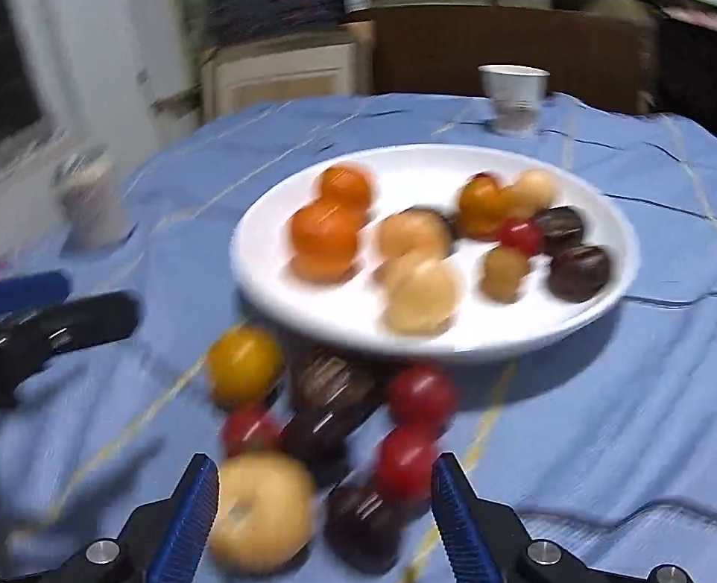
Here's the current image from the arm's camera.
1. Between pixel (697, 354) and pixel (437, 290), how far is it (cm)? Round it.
16 centimeters
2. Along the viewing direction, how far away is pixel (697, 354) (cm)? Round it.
Approximately 20 centimeters.
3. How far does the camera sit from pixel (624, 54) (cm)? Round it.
I'd say 102 centimeters.
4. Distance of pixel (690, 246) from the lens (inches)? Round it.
Depth: 12 inches.
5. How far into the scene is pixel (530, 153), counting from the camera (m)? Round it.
0.47 meters, roughly.
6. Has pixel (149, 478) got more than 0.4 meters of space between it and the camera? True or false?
false
